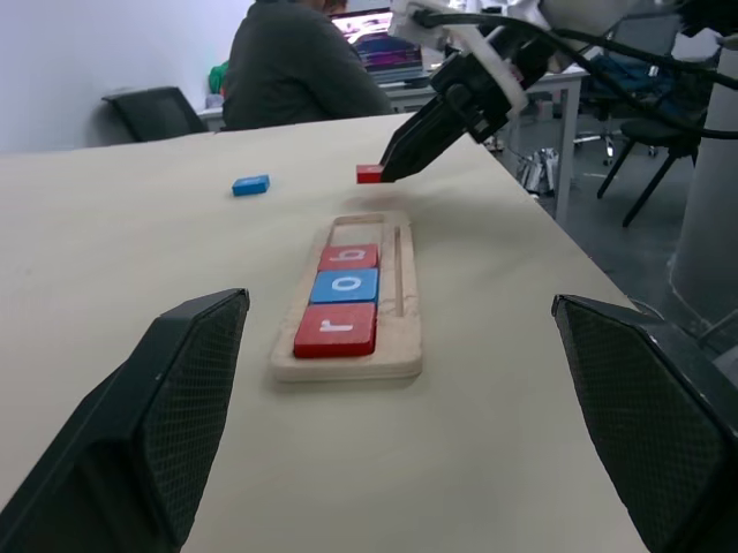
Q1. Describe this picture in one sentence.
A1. A wooden tray holding red and blue letter tiles sits on a pale table, with another robot arm near a red piece and a person seated in the background.

Q2. how far away is the seated person located at 306,65 from point 85,407
Answer in cm.
A2. Straight-line distance, point 85,407 to the seated person located at 306,65: 100.7 centimeters.

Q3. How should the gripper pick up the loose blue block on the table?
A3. Grip it gently by opposite sides.

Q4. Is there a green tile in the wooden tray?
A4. No, the tiles in the tray are only red and blue.

